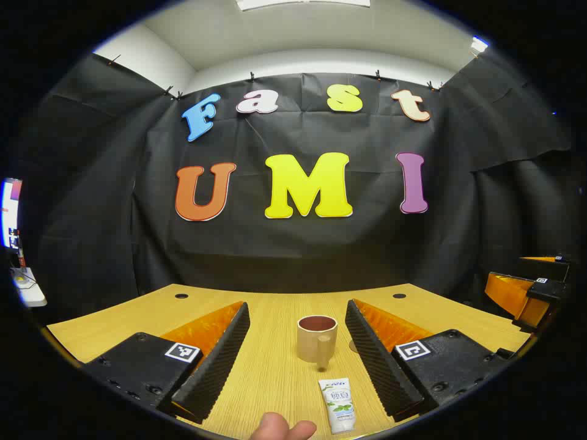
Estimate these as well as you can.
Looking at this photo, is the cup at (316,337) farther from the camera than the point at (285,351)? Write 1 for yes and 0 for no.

0

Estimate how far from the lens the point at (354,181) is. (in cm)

74.0

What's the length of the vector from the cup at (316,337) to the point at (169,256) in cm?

75.8

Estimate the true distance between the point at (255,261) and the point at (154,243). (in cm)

48.7

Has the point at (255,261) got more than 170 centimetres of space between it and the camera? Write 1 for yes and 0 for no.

0

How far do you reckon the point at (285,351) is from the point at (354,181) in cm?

69.2

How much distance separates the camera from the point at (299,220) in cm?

73.5

